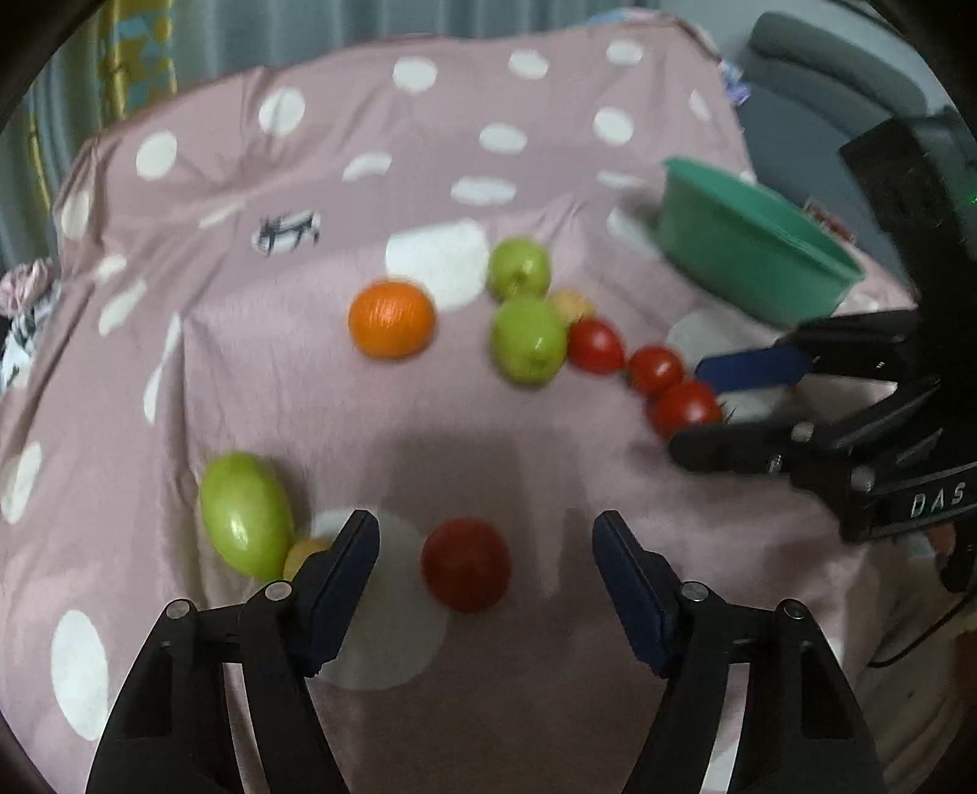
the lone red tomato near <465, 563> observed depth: 10.5 cm
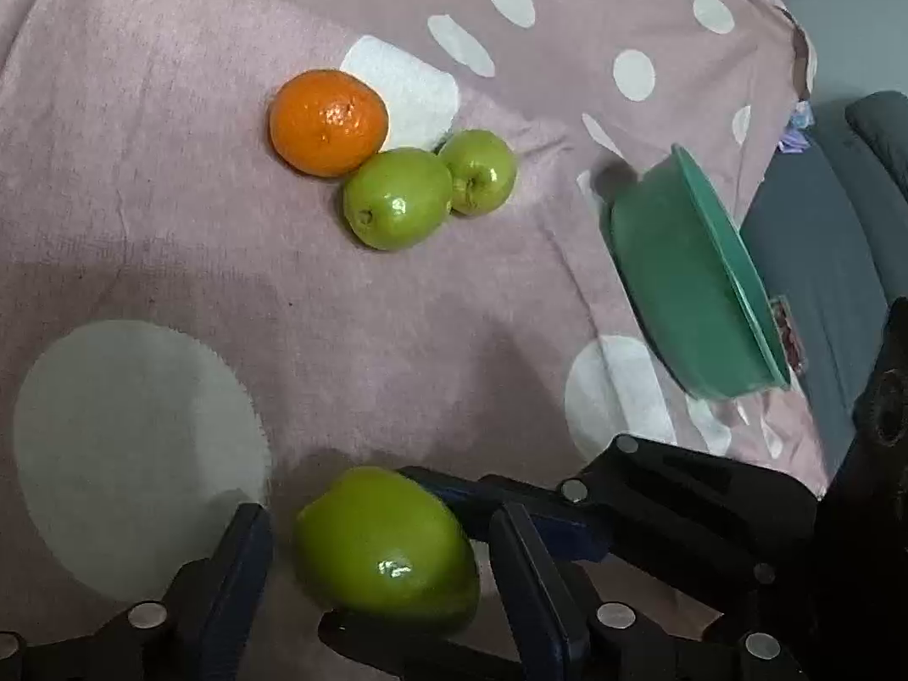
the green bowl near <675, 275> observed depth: 28.2 cm
